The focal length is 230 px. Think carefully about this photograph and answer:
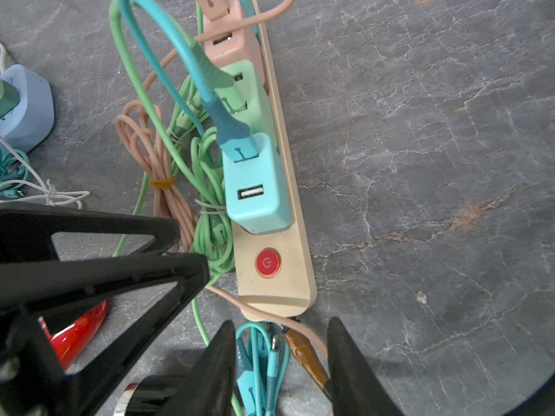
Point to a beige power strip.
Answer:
(274, 284)

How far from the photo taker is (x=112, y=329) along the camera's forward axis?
0.200 metres

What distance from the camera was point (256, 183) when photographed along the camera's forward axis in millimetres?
108

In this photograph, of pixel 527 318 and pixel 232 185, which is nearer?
pixel 232 185

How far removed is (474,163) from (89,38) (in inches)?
17.61

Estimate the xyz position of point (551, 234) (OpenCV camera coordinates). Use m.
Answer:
(0.160, 0.015, 0.136)

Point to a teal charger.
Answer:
[256, 194]

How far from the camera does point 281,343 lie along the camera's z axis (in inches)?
6.05

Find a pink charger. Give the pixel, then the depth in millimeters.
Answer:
(230,43), 135 millimeters

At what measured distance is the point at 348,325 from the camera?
15.5 cm

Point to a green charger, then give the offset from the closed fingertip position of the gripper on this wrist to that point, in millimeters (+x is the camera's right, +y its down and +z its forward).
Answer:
(249, 93), offset (-16, -108, 33)

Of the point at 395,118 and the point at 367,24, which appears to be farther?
the point at 367,24

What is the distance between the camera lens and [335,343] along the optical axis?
0.082 metres

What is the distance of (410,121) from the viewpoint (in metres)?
0.171

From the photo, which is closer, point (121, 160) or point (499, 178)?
point (499, 178)

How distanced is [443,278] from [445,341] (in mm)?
34

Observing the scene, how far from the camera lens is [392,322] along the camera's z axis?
149 millimetres

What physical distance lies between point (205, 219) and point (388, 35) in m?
0.201

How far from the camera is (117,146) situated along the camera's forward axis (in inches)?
9.68

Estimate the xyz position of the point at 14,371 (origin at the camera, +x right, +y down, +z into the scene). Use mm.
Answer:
(-72, 41, 65)

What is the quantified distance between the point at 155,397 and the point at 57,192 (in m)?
0.213
